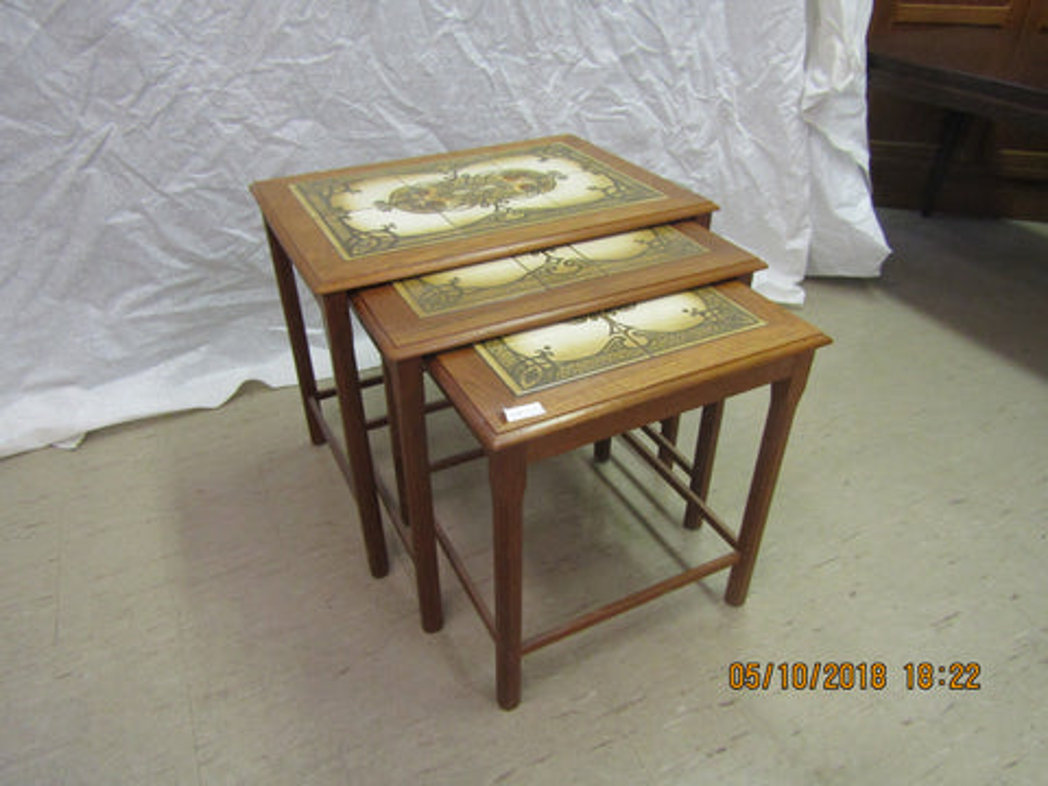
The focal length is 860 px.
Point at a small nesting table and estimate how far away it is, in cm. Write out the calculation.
Location: (610, 405)
Edges: (426, 549), (780, 308)
Size in the image = √((780 − 426)² + (549 − 308)²) = 428 px
Actual size ≈ 45.1 cm
Distance = focal length × actual size ÷ size in the image = 860 × 45.1 ÷ 428 = 90.6 cm
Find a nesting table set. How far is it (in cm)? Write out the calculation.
Location: (531, 341)
Edges: (265, 223), (784, 446)
Size in the image = √((784 − 265)² + (446 − 223)²) = 565 px
Actual size ≈ 66.2 cm
Distance = focal length × actual size ÷ size in the image = 860 × 66.2 ÷ 565 = 100.8 cm
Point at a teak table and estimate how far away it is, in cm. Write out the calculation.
Location: (435, 241)
Edges: (295, 354), (592, 145)
Size in the image = √((592 − 295)² + (354 − 145)²) = 363 px
Actual size ≈ 48.8 cm
Distance = focal length × actual size ÷ size in the image = 860 × 48.8 ÷ 363 = 115.6 cm
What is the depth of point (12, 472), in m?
1.465
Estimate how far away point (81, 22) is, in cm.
136.6
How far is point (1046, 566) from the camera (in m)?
1.252
